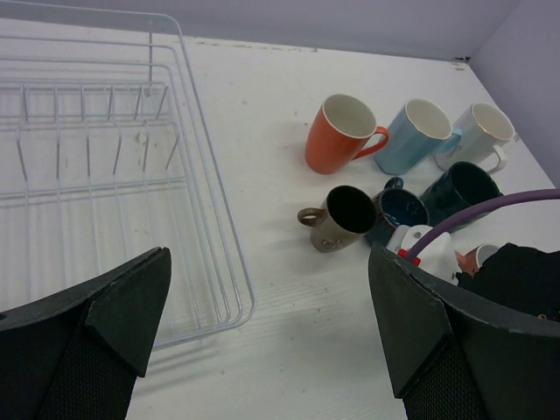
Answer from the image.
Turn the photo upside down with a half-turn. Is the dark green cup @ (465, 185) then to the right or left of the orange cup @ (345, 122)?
Left

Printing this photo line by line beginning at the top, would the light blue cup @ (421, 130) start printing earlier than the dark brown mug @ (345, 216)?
Yes

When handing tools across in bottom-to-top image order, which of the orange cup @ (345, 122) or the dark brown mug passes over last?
The orange cup

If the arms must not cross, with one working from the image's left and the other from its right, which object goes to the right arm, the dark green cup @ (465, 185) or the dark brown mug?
The dark green cup

